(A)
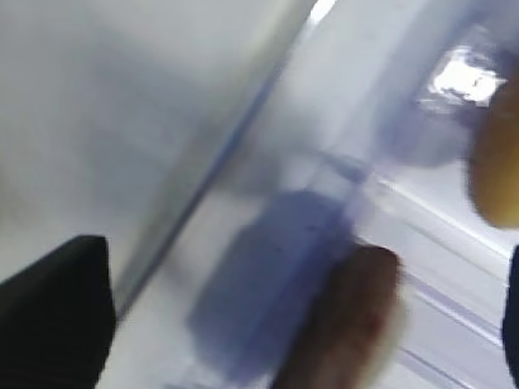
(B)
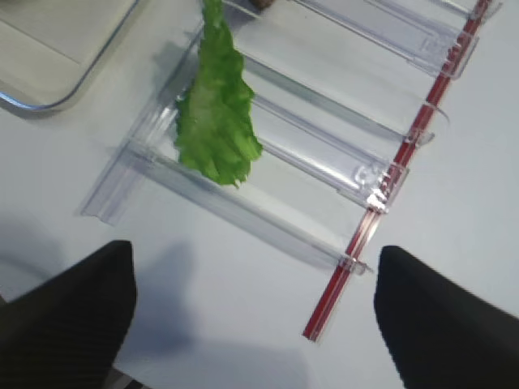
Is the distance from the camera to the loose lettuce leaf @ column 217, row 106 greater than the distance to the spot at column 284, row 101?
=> No.
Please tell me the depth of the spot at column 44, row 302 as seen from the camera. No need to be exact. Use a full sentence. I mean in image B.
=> The distance between the lens and the spot at column 44, row 302 is 81 mm.
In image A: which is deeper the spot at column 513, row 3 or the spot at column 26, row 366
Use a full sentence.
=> Of the spot at column 513, row 3 and the spot at column 26, row 366, the one with the larger depth is the spot at column 513, row 3.
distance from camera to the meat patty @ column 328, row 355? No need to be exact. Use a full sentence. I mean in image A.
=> From where the picture was taken, the meat patty @ column 328, row 355 is about 196 mm away.
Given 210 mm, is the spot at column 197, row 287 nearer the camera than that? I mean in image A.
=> No.
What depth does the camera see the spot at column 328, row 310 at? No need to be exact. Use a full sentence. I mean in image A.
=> As far as I can tell, the spot at column 328, row 310 is 216 mm from the camera.
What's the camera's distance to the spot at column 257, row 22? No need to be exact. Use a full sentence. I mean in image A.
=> From the lens, the spot at column 257, row 22 is about 255 mm away.
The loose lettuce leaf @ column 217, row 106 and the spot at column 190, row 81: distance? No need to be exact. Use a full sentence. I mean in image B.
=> The segment joining the loose lettuce leaf @ column 217, row 106 and the spot at column 190, row 81 has a length of 89 mm.
